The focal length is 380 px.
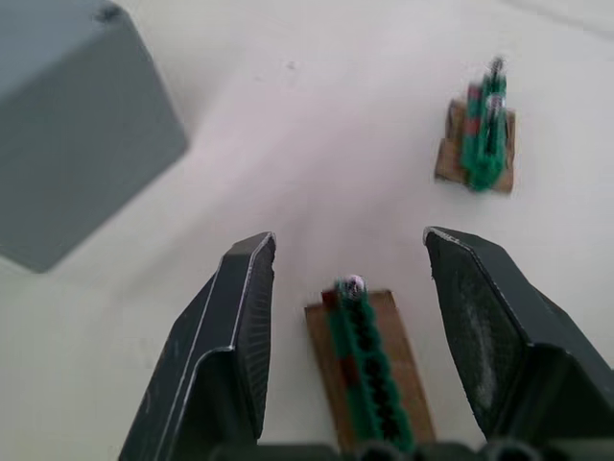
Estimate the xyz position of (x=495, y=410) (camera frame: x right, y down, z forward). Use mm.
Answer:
(33, 32, 64)

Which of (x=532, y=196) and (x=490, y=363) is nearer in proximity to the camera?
(x=490, y=363)

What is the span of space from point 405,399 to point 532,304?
48 mm

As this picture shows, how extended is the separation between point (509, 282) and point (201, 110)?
0.431 feet

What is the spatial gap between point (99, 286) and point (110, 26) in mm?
77

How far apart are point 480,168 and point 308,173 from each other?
0.194 ft

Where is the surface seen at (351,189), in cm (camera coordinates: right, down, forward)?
(1.6, -1.3, 13.0)

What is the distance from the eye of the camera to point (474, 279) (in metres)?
0.071

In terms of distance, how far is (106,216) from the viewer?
0.134 metres

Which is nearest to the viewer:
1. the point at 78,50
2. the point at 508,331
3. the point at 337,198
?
the point at 508,331

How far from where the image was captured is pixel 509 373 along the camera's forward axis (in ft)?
0.197

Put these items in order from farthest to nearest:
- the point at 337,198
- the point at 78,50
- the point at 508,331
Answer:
the point at 337,198
the point at 78,50
the point at 508,331

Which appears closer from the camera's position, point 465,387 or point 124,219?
point 465,387

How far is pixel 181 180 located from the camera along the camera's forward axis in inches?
5.39

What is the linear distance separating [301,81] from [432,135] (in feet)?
0.197

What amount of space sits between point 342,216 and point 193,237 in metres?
0.050

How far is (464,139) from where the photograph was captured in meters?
0.136

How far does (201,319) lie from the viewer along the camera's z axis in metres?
0.064

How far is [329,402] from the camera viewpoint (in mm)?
98

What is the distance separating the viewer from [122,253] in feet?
0.405

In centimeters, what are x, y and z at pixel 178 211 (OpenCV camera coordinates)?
(-4.5, -0.6, 13.0)

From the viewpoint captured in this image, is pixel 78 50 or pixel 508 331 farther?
pixel 78 50

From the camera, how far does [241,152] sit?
0.142m
